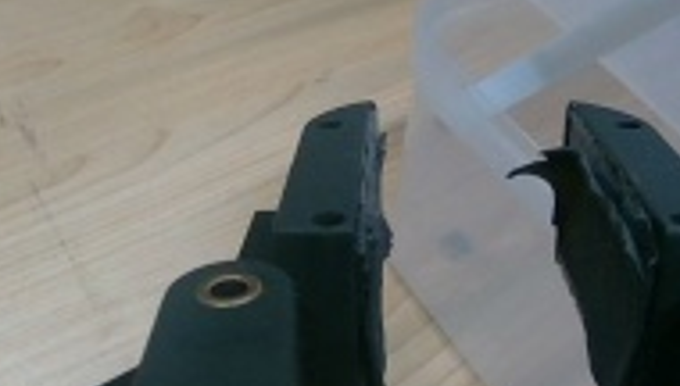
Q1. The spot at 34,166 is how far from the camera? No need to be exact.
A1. roughly 31 centimetres

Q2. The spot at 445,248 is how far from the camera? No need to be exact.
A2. roughly 26 centimetres

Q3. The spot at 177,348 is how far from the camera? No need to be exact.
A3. roughly 7 centimetres

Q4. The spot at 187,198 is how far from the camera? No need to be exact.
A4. roughly 31 centimetres

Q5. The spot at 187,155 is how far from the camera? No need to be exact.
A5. roughly 32 centimetres

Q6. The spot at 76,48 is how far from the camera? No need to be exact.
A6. roughly 35 centimetres

